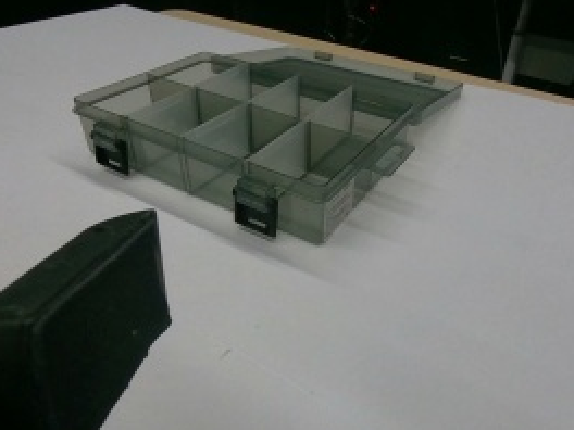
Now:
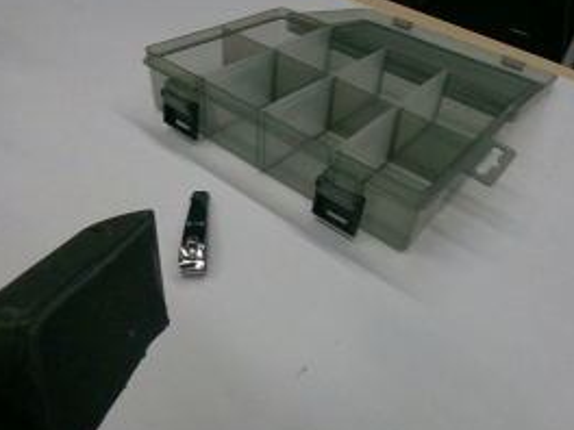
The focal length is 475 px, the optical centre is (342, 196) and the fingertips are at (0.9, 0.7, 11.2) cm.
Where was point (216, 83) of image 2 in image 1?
[139, 120]
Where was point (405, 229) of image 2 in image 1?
[318, 223]
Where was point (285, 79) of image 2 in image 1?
[209, 112]
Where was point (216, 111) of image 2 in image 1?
[144, 146]
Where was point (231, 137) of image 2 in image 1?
[163, 169]
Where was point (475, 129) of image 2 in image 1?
[377, 132]
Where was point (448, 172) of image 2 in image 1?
[349, 168]
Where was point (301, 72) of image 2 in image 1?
[221, 104]
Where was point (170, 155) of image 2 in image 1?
[104, 190]
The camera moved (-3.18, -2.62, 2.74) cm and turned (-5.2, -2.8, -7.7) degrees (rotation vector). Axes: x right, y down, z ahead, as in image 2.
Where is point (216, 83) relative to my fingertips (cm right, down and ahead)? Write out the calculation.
Same point in image 1: (139, 120)
Lens distortion: small
Without the rotation = (139, 120) rotated by (5.2, 2.8, 7.7) degrees = (177, 52)
Parallax in x = 177 - 216 = -39 px
Pixels from centre = 177 - 342 = -165 px
Depth = (focal length × move right - pixels from centre × move ahead) / parallax = (475 × (-3.18) - (-165) × 2.74) / (-39) = (-1510.5 - (-452.1)) / (-39) = -1058.4 / (-39) = 27.1 cm
Right of the camera = (x - centre x) × depth / focal length = (216 - 342) × 27.1 / 475 = -7.2 cm
Down from the camera = (y - centre y) × depth / focal length = (83 - 196) × 27.1 / 475 = -6.4 cm
Offset = (right, down, depth) - fingertips = (-7.2, -6.4, 27.1) - (0.9, 0.7, 11.2) = (-8.1, -7.1, 15.9) cm
Between the fingers? no
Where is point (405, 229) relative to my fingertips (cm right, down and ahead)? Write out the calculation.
Same point in image 1: (318, 223)
Lens distortion: small
Without the rotation = (318, 223) rotated by (5.2, 2.8, 7.7) degrees = (341, 178)
Parallax in x = 341 - 405 = -64 px
Pixels from centre = 341 - 342 = -1 px
Depth = (focal length × move right - pixels from centre × move ahead) / parallax = (475 × (-3.18) - (-1) × 2.74) / (-64) = (-1510.5 - (-2.74)) / (-64) = -1507.76 / (-64) = 23.6 cm
Right of the camera = (x - centre x) × depth / focal length = (405 - 342) × 23.6 / 475 = 3.1 cm
Down from the camera = (y - centre y) × depth / focal length = (229 - 196) × 23.6 / 475 = 1.6 cm
Offset = (right, down, depth) - fingertips = (3.1, 1.6, 23.6) - (0.9, 0.7, 11.2) = (2.2, 0.9, 12.4) cm
Between the fingers? no
